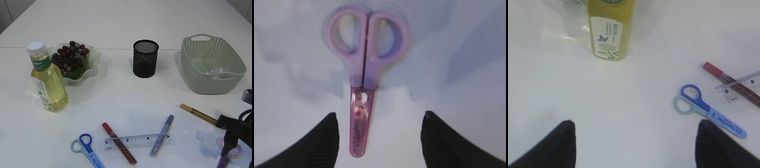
Input: Looking down the gripper's axis, how far ahead of the tips is the yellow bottle @ (611, 10)? Round it.
Output: 9 inches
Input: Do you need to move left to be aligned with the yellow bottle @ (611, 10)? Write 1 for yes and 0 for no.
Output: 1
Input: To point directly at the yellow bottle @ (611, 10), which way does the arm need to shift in the wrist camera view, upward or downward?
Output: up
